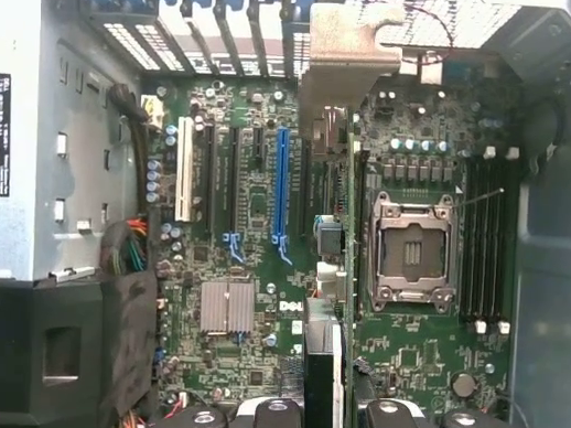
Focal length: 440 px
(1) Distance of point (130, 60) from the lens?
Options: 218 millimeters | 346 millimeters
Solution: 346 millimeters
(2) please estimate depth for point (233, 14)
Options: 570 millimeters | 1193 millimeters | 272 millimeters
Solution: 272 millimeters
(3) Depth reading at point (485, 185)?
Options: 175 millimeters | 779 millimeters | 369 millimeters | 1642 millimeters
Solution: 369 millimeters
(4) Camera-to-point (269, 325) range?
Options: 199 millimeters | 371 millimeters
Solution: 371 millimeters
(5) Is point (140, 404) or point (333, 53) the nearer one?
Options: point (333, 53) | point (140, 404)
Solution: point (333, 53)
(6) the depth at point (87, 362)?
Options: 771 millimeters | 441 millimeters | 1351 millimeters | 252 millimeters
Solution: 252 millimeters
